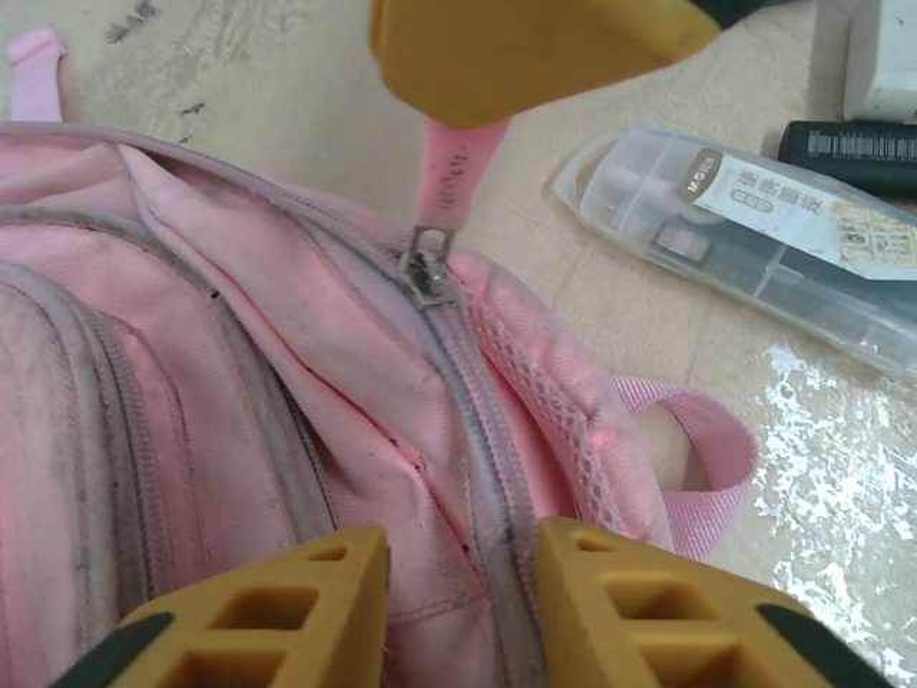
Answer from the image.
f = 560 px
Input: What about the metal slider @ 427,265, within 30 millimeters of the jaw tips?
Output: no
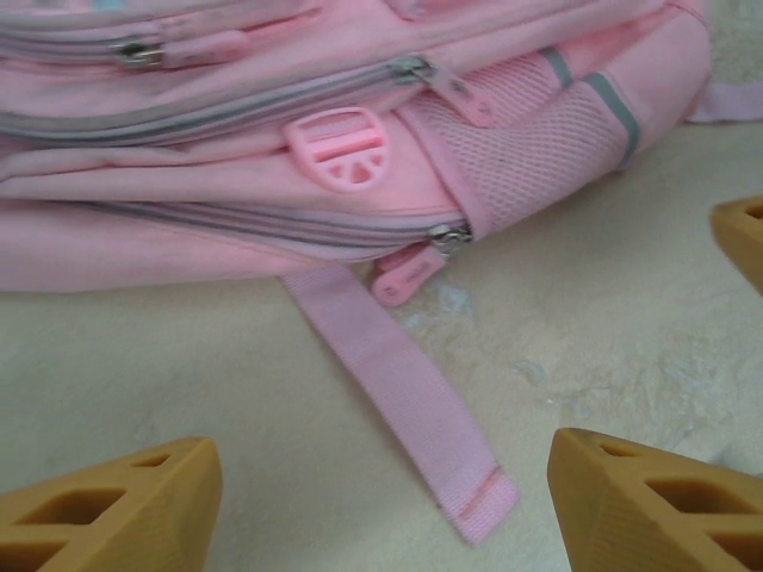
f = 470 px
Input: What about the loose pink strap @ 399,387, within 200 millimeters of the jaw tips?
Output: yes
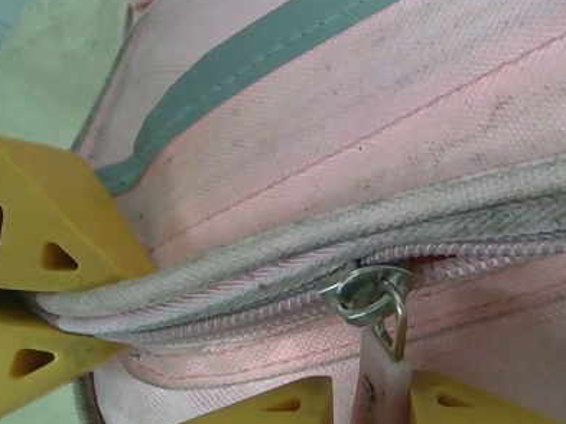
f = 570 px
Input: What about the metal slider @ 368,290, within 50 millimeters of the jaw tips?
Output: yes
